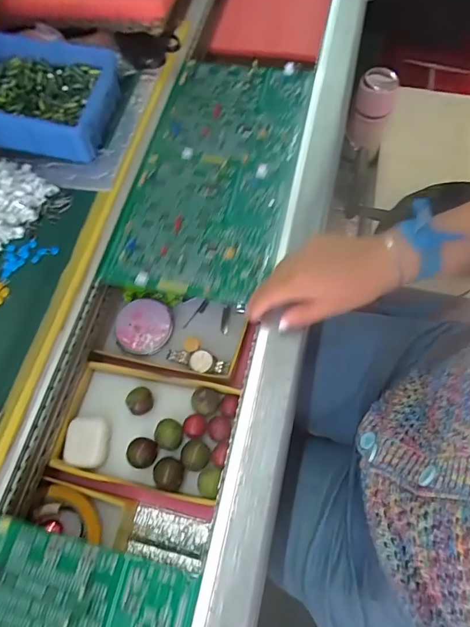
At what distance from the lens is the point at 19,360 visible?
1.396 ft

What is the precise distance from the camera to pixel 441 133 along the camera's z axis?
719mm

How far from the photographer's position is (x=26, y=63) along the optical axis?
0.513m

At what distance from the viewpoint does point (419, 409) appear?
380mm

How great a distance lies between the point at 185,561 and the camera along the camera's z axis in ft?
1.431

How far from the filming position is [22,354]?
429 mm

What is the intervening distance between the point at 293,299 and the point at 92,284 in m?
0.228

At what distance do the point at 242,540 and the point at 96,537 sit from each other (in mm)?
181

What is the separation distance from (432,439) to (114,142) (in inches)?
18.66

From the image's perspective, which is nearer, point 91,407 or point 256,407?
point 256,407

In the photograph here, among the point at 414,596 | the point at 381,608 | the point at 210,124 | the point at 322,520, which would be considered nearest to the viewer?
the point at 414,596

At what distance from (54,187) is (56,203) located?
0.87 inches

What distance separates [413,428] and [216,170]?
1.161 feet

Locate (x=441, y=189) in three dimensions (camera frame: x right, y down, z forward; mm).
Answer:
(314, -189, 631)

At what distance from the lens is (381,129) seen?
69.4cm

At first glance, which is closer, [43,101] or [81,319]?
[81,319]

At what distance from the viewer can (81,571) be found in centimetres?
35.4

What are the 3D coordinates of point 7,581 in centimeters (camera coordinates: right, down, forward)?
(-18.9, 22.2, 35.7)

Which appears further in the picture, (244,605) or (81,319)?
(81,319)

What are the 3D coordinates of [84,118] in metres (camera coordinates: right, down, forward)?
(-0.171, -0.222, 0.470)

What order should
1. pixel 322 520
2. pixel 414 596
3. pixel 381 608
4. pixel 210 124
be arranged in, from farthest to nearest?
pixel 210 124, pixel 322 520, pixel 381 608, pixel 414 596

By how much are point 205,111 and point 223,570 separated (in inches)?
20.48

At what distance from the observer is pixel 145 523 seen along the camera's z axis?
45.5 centimetres
